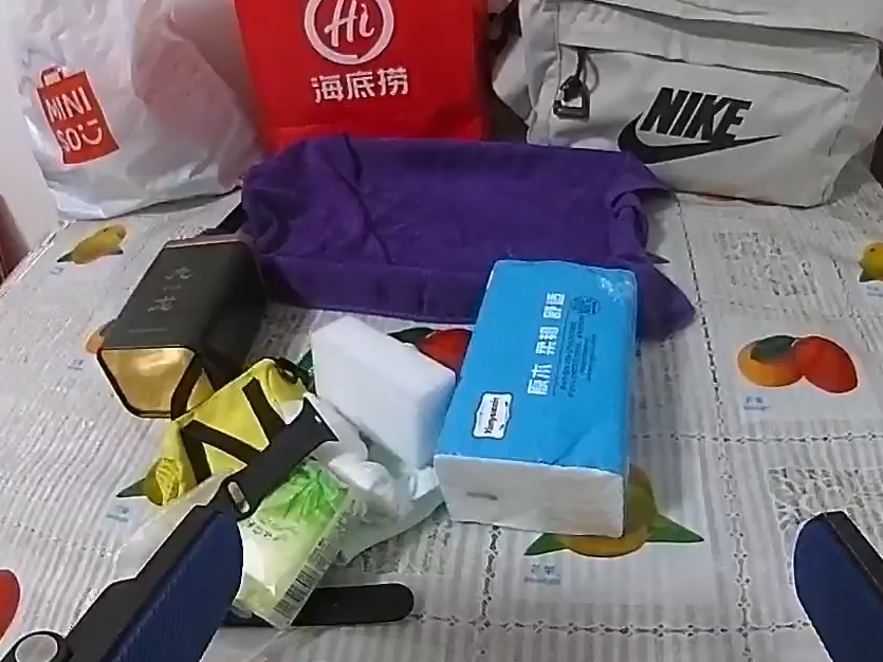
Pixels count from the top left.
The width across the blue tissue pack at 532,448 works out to 84 mm.
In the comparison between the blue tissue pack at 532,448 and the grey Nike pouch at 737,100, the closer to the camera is the blue tissue pack.
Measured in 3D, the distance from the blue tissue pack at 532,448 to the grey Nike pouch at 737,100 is 380 mm.
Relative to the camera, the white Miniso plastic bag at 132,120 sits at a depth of 503 mm.
